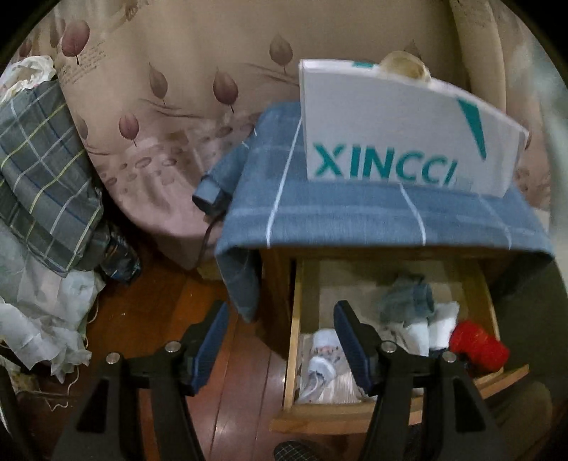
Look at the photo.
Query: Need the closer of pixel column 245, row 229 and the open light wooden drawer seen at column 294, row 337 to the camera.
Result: pixel column 245, row 229
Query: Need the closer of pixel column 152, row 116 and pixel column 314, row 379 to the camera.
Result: pixel column 314, row 379
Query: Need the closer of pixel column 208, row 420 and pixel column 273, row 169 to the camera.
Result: pixel column 273, row 169
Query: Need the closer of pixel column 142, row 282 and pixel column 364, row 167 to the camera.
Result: pixel column 364, row 167
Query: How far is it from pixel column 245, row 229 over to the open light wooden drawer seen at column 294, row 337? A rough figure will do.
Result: 17 centimetres
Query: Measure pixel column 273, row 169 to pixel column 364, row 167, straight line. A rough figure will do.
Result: 10 centimetres
